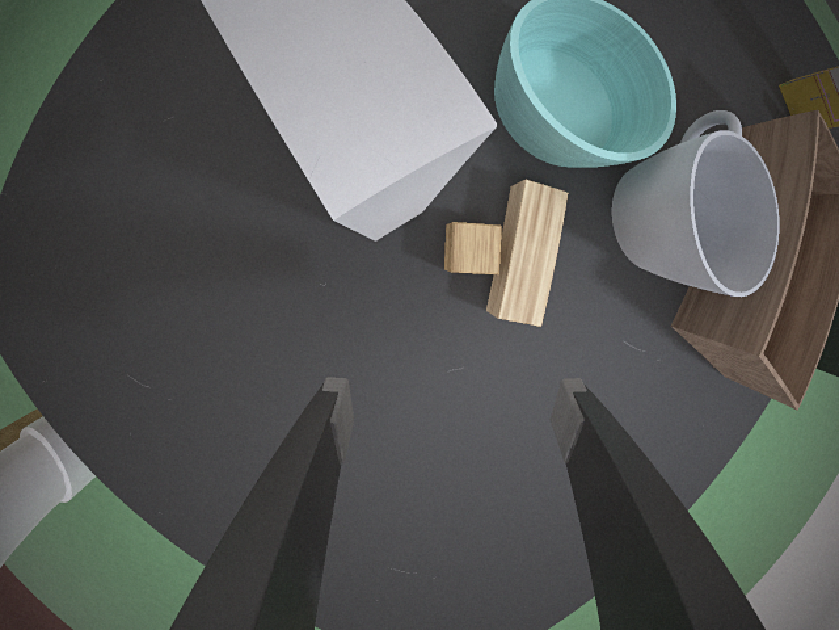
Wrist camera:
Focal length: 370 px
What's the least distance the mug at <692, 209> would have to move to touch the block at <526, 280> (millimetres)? 46
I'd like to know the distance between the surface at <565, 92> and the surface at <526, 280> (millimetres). 140
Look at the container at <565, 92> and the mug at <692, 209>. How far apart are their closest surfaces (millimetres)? 7
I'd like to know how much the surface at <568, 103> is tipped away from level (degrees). 0
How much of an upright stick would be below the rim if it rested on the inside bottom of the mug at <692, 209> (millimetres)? 82
